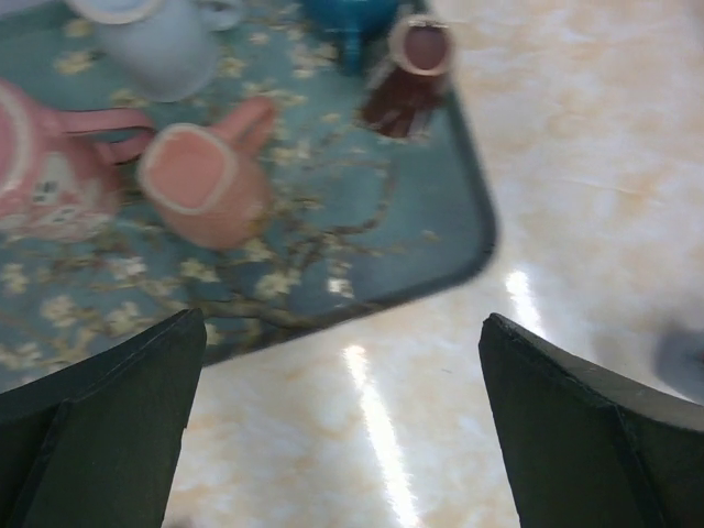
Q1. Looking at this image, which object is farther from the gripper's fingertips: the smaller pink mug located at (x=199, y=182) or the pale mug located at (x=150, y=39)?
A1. the pale mug

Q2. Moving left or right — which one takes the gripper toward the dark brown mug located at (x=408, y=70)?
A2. right

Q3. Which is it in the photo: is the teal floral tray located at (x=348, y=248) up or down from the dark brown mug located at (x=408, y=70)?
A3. down

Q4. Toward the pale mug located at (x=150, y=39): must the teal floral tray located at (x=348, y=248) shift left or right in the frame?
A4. left

